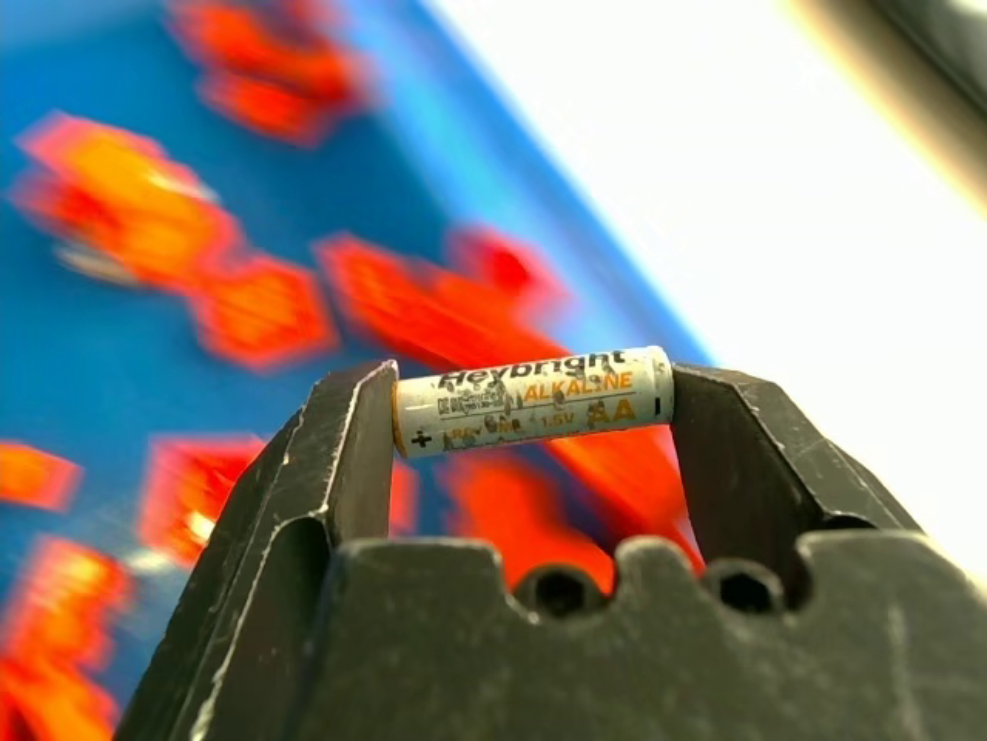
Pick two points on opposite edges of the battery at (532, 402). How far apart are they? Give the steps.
True size ≈ 1.3 cm
Edge pixels: (527, 361), (538, 438)
Size in the image = √((538 - 527)² + (438 - 361)²) = 78 px
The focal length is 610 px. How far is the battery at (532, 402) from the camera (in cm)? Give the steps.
Distance = focal length · true size / size in the image = 610 · 1.3 / 78 = 10.2 cm
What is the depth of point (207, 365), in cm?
19.9
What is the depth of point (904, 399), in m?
0.239
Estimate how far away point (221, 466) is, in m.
0.185
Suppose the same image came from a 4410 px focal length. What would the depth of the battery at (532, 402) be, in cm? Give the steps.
Distance = focal length · true size / size in the image = 4410 · 1.3 / 78 = 73.5 cm
